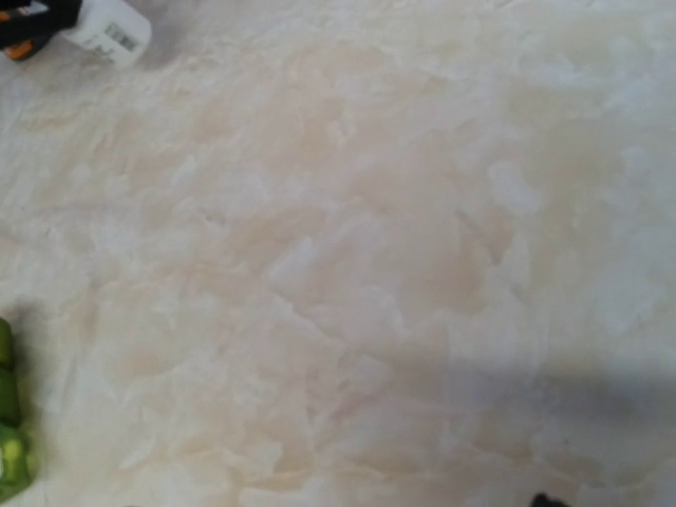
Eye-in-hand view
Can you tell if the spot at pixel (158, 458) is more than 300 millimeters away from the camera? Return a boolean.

false

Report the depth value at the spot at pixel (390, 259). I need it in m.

0.195 meters

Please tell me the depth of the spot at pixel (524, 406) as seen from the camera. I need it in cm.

15.7 centimeters

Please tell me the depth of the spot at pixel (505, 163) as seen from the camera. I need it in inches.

7.7 inches

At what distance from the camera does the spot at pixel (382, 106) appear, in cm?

22.7 centimeters

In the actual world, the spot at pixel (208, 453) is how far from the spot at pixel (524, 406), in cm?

11.1 centimeters

